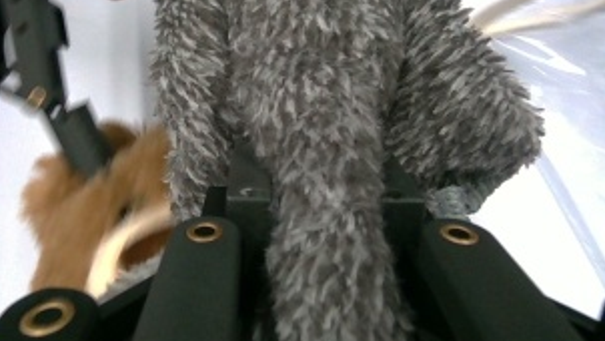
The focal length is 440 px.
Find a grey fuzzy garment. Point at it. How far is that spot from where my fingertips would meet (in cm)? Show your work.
Where the fingertips would meet: pixel (296, 156), depth ≈ 11.2 cm
Grey fuzzy garment: pixel (319, 79), depth ≈ 7.8 cm
Ahead = object depth - fingertip depth = 7.8 - 11.2 = -3.4 cm
Right of the fingertips ≈ 0.2 cm
Down from the fingertips ≈ -1.6 cm
Total distance = √(ahead² + right² + down²) = √((-3.4)² + 0.2² + (-1.6)²) = 3.8 cm
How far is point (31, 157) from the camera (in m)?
0.257
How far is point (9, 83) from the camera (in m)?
0.150
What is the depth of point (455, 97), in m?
0.086
